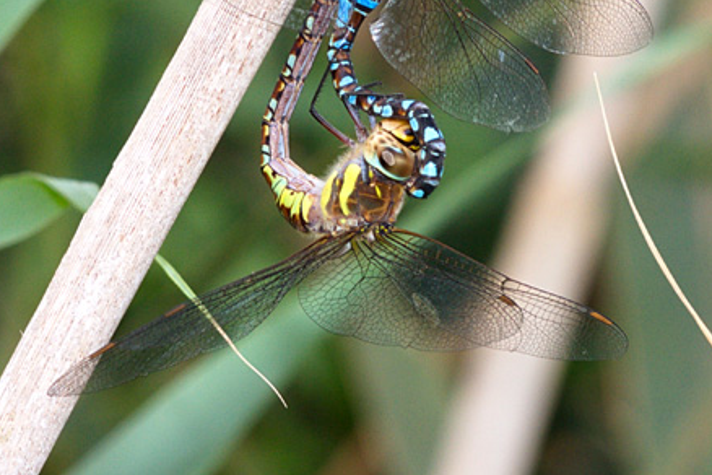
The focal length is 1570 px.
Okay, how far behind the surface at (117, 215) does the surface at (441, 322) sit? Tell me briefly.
by 5 cm
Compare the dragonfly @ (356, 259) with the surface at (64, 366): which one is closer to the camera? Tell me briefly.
The surface at (64, 366) is nearer.
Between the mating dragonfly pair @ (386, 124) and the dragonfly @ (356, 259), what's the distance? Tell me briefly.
Roughly 2 cm.
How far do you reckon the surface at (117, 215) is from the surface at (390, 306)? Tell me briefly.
About 7 cm, straight-line.
